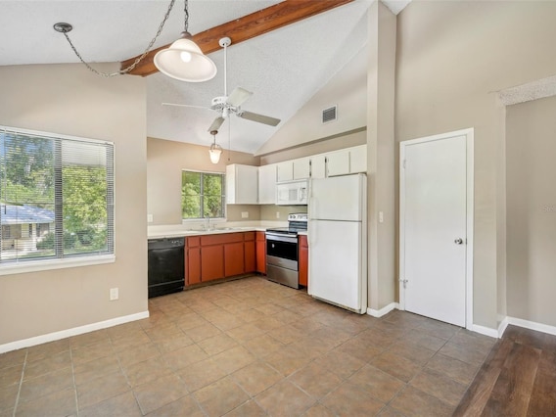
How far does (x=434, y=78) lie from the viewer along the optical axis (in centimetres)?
316

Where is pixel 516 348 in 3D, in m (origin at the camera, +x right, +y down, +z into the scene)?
(2.17, 1.28, 2.59)

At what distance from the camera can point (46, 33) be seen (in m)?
2.03

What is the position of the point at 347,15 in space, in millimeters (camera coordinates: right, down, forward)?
(826, -2345, 3331)

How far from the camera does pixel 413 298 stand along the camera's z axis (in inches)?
134

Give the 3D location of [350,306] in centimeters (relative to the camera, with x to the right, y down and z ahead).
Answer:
(87, 119, 332)

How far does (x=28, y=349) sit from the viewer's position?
7.76 ft

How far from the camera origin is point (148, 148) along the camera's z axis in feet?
14.6

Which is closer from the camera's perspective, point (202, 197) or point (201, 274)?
point (201, 274)

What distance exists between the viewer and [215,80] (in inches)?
151

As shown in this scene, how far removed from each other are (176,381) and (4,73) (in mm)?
3032

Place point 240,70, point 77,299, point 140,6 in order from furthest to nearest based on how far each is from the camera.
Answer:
point 240,70 → point 77,299 → point 140,6

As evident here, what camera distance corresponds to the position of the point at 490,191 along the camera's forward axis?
2828mm

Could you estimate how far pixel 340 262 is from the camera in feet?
11.3

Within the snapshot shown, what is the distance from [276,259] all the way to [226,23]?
3375 millimetres

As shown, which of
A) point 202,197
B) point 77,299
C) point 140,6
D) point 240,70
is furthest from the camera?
point 202,197

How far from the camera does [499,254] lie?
9.50ft

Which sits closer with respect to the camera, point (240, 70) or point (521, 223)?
point (521, 223)

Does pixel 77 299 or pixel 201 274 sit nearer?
pixel 77 299

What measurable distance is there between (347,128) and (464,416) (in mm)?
3584

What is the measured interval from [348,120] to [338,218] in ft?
5.65

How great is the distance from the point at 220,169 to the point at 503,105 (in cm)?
436

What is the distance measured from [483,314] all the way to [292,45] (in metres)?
3.82
